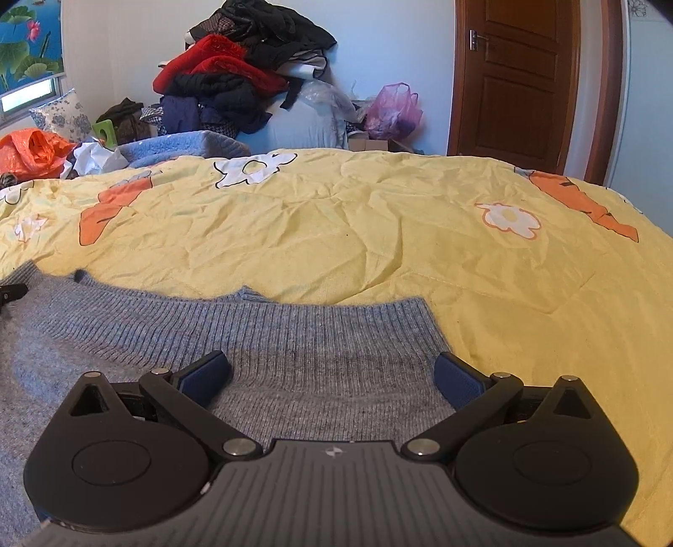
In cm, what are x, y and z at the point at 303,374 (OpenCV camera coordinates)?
(-1.3, 4.1, 13.5)

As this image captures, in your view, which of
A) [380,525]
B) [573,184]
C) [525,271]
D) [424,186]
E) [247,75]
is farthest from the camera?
[247,75]

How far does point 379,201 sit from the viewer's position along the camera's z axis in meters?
0.27

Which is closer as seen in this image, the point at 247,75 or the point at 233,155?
the point at 233,155

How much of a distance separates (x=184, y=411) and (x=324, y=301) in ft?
0.40

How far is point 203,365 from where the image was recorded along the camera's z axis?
0.11m

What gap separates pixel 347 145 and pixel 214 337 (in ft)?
5.22

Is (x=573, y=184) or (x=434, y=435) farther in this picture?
(x=573, y=184)

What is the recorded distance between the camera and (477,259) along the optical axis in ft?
0.68

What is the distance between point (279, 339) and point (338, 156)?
0.908 feet

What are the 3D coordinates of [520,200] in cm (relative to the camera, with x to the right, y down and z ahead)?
(19.9, -8.6, 28.2)

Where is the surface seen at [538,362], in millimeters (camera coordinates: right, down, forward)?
(109, 43, 136)

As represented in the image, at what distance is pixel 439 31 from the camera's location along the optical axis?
1388mm

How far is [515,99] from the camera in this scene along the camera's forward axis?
4.972 ft

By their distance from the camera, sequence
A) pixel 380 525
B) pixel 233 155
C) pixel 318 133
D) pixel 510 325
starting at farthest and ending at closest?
pixel 318 133 > pixel 233 155 > pixel 510 325 > pixel 380 525

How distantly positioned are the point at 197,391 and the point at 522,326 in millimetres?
169

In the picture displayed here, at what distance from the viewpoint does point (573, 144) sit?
155.6 cm

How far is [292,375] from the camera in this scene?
0.14 meters

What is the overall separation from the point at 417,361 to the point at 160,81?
1.82 meters

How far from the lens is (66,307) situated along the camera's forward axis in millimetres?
169

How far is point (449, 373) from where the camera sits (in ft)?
0.36

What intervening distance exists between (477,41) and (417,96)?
59.7 centimetres

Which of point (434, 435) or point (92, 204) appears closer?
point (434, 435)
